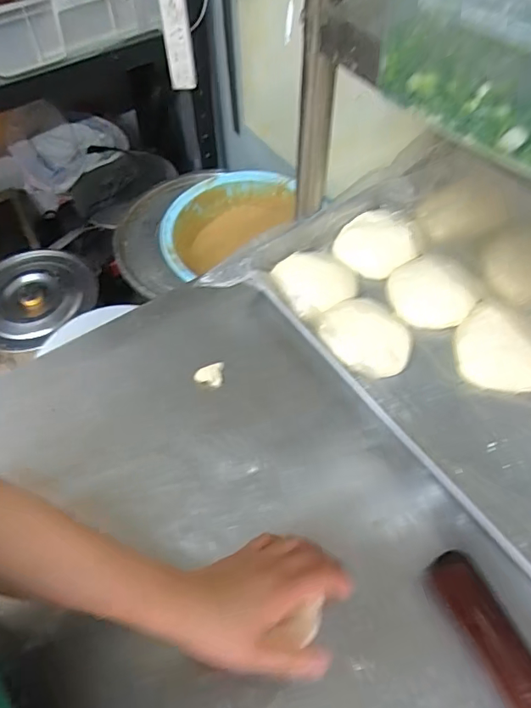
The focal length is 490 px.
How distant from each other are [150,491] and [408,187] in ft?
1.61

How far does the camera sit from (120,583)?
0.34 meters

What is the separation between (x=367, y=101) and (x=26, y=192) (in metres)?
1.21

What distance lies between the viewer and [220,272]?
0.60 metres

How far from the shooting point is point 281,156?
1344 mm

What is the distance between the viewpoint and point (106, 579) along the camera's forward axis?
334mm

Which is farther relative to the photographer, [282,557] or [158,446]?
[158,446]

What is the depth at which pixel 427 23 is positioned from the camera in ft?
0.93

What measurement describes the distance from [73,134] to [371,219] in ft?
4.29

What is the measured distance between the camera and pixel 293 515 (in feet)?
1.59

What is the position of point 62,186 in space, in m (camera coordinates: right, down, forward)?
(-0.647, -0.533, 1.560)

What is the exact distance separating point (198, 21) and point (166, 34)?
3.02 inches

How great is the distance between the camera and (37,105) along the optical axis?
60.11 inches

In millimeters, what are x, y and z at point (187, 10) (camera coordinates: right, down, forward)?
(-166, -733, 1046)

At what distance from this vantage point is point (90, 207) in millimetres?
1480

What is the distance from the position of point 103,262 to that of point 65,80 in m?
0.54

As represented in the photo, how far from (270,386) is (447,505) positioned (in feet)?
0.74

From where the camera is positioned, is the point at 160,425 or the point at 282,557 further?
the point at 160,425

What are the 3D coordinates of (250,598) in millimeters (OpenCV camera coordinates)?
(-11, 188, 377)

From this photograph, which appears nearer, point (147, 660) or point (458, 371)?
point (147, 660)

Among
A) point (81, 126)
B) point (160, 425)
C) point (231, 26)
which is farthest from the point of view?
point (81, 126)

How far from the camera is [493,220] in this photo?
626 millimetres

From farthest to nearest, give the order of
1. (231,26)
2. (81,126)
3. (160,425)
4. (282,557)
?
(81,126) > (231,26) > (160,425) > (282,557)
